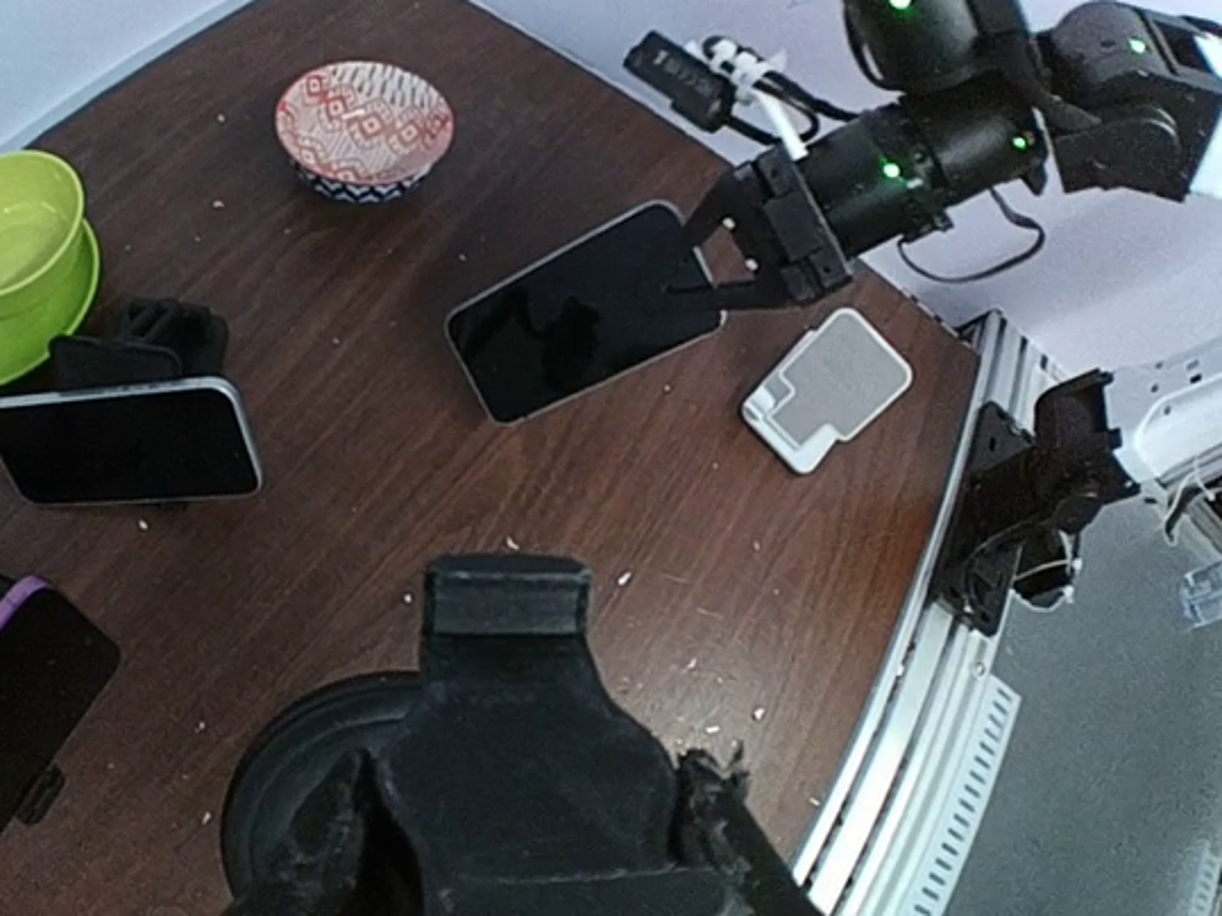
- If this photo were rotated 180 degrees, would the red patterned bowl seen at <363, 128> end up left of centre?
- No.
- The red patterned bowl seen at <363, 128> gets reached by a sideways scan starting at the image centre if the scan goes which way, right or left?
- Left.
